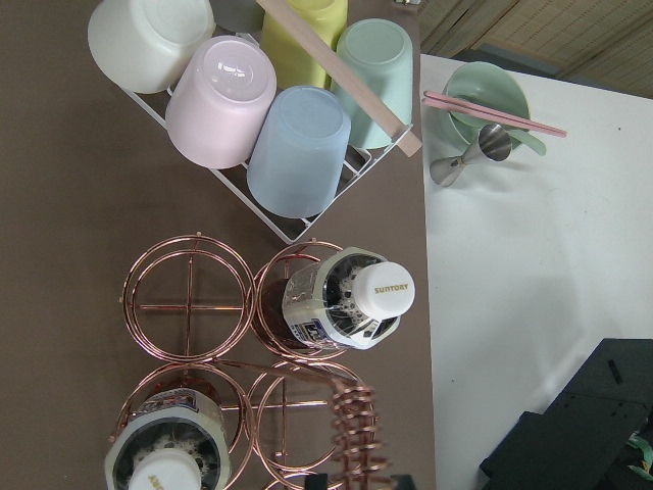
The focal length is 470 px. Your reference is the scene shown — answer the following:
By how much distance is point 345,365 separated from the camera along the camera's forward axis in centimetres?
46.7

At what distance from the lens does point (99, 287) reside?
1.356 ft

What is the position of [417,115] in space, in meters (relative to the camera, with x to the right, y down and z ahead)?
(0.104, -0.151, 0.543)

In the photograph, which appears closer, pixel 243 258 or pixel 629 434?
pixel 243 258

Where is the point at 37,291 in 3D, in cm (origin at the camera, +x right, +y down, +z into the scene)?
(-24.3, 3.7, 39.8)

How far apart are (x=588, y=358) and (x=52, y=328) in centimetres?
64.8

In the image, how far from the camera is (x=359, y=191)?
0.506 metres

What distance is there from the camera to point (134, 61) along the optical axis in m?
0.335

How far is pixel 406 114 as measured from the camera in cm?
39.0

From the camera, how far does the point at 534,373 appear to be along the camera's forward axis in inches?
25.59

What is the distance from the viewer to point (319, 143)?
0.321 meters

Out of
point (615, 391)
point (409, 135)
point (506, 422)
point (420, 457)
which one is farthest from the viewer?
point (506, 422)

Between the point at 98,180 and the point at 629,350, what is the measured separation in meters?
0.646

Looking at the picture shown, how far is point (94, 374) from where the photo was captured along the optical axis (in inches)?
15.76

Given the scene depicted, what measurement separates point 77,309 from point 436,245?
43.4cm

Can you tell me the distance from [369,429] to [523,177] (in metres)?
0.587

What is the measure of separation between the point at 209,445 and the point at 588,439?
44.5cm

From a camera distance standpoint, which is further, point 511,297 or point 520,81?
point 520,81

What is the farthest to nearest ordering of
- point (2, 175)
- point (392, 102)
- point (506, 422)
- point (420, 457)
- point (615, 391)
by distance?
point (506, 422)
point (615, 391)
point (420, 457)
point (2, 175)
point (392, 102)

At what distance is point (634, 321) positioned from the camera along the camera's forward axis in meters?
0.723

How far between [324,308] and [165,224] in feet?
0.706

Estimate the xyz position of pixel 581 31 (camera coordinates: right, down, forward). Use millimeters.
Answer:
(831, -709, 1546)

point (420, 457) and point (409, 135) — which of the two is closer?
point (409, 135)
